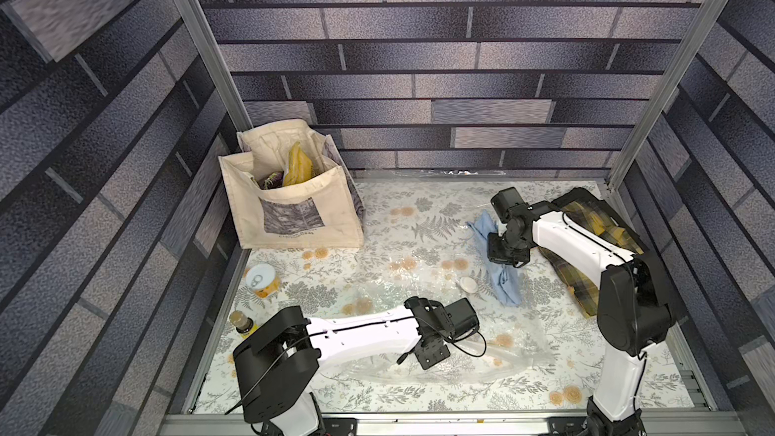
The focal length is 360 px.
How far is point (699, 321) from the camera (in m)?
0.892
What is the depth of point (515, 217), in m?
0.711
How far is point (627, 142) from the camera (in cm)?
114.5
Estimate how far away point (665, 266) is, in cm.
101.0
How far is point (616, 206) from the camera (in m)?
1.221
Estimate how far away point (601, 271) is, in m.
0.536
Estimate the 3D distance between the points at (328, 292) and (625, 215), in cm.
98.8
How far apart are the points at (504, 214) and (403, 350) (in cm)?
37.1
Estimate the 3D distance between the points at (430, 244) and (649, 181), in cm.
68.7
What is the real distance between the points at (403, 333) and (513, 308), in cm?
46.6
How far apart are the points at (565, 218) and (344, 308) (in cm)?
59.8
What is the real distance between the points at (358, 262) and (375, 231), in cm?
12.2
